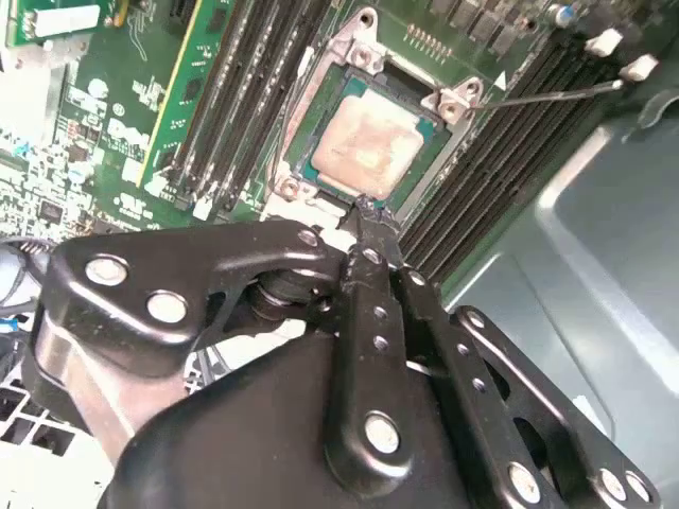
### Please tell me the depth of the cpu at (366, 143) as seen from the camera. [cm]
17.8cm

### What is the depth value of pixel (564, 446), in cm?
8.9cm

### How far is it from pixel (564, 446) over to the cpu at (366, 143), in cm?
13.0cm

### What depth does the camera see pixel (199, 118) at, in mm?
177mm

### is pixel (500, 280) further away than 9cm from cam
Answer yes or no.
yes

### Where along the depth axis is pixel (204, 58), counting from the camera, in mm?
160mm

